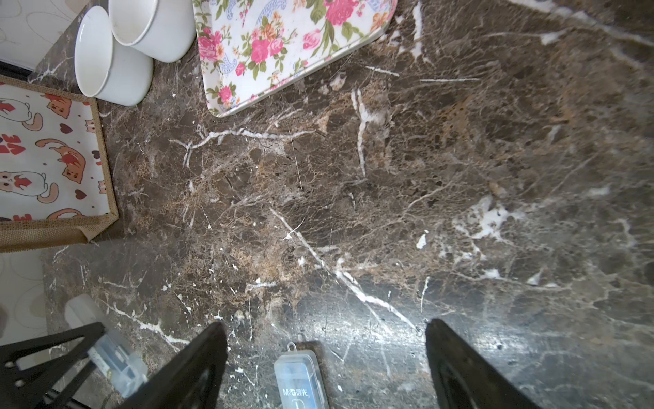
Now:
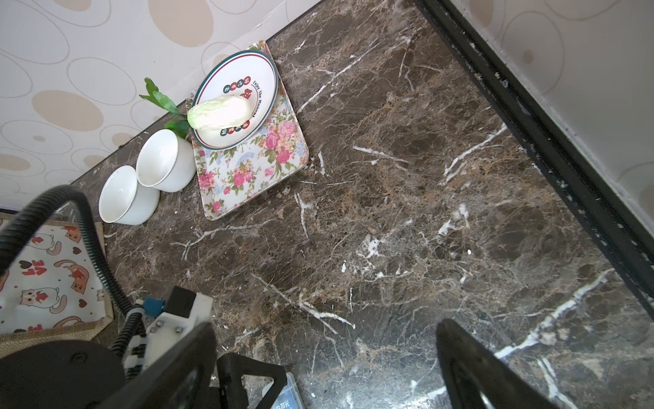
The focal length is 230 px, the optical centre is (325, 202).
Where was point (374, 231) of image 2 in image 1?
[503, 193]
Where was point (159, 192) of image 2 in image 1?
[151, 61]
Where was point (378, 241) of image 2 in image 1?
[507, 215]
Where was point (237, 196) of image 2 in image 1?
[256, 81]
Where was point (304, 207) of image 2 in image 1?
[366, 118]
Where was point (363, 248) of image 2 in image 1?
[471, 219]
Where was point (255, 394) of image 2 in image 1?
[266, 357]
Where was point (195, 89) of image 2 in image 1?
out of view
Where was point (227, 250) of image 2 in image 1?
[238, 166]
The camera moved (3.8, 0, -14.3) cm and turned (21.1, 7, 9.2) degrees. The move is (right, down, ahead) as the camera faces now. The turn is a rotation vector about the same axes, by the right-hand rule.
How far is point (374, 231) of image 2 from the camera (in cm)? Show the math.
Match in image 1: (503, 193)
Lens distortion: small
Corrected for the turn = (503, 193) rotated by (-21.1, -7, -9.2) degrees = (469, 252)
Parallax in x = 469 - 374 = 95 px
Pixels from centre = 469 - 325 = 144 px
Depth = (focal length * move right - pixels from centre * move ahead) / parallax = (230 * 3.8 - 144 * (-14.3)) / 95 = (874 - (-2059.2)) / 95 = 2933.2 / 95 = 30.9 cm
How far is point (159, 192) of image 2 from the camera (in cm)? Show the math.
Match in image 1: (151, 61)
Lens distortion: small, but non-square pixels can throw off triangulation
Estimated depth: about 47.7 cm
